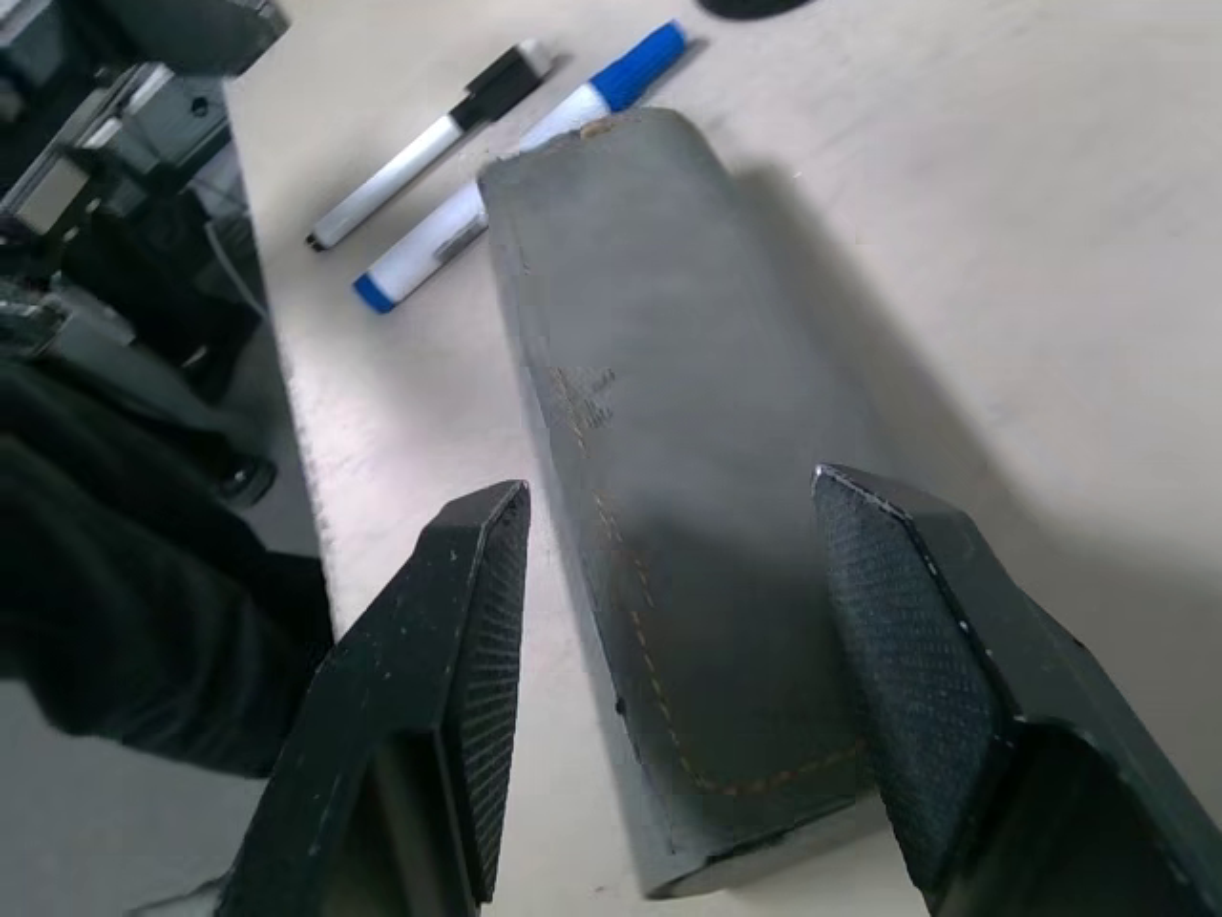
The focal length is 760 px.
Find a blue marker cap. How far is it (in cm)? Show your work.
Position in the image: (621, 81)
Edges: (603, 97), (684, 37)
Apparent span = √((684 - 603)² + (97 - 37)²) = 101 px
True span ≈ 3.0 cm
Distance from the camera = focal length × true span / apparent span = 760 × 3.0 / 101 = 22.6 cm
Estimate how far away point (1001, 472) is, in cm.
12.6
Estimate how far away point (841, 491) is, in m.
0.098
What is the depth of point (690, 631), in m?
0.103
